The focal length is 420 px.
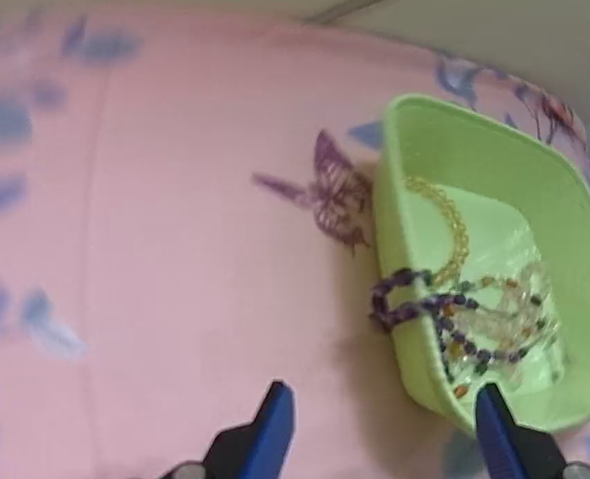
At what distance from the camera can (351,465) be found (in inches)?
6.40

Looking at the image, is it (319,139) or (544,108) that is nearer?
(319,139)

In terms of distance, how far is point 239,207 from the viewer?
203 millimetres

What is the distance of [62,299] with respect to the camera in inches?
6.09

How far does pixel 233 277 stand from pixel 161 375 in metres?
0.053

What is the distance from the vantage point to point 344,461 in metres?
0.162

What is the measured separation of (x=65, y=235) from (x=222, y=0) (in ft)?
0.562

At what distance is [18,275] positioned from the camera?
0.152m

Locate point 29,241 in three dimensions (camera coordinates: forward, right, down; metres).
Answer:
(0.159, -0.117, -0.003)

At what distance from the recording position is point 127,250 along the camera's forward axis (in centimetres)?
17.4

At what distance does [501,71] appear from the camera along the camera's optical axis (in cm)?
34.2

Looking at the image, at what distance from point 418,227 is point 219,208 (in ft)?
0.364

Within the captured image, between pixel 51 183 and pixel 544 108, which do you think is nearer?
pixel 51 183

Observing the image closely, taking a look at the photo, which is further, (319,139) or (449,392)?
(319,139)

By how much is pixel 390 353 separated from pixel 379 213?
70 mm

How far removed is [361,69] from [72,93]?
7.55 inches

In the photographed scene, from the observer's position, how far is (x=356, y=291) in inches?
8.04

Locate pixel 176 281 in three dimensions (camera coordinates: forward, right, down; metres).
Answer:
(0.176, -0.051, 0.016)

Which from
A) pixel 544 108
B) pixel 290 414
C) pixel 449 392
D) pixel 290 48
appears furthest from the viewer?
pixel 544 108

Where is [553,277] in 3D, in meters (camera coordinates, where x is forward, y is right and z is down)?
(0.253, 0.177, 0.023)

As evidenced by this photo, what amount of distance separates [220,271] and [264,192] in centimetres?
4.9

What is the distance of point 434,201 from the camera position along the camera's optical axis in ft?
0.805

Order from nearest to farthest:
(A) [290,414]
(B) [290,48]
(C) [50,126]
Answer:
(A) [290,414]
(C) [50,126]
(B) [290,48]
